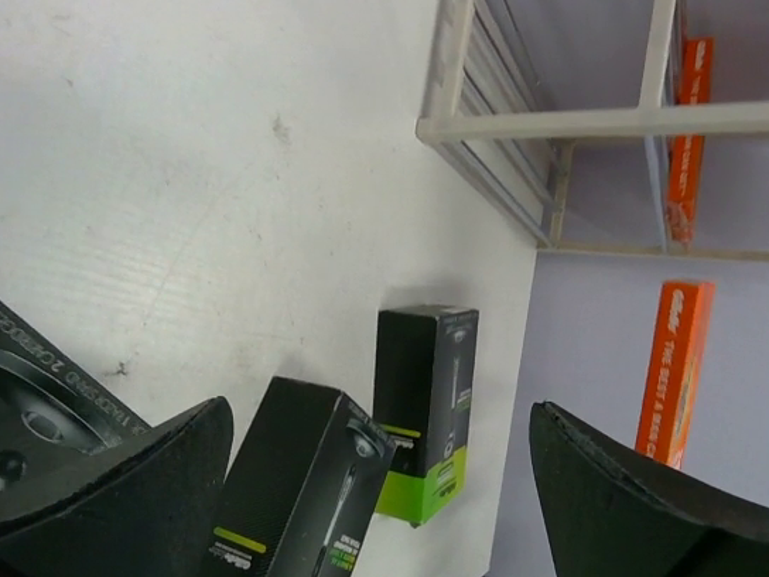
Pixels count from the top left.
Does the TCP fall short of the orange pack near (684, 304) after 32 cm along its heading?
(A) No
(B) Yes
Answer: A
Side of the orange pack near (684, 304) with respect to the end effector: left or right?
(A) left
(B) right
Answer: B
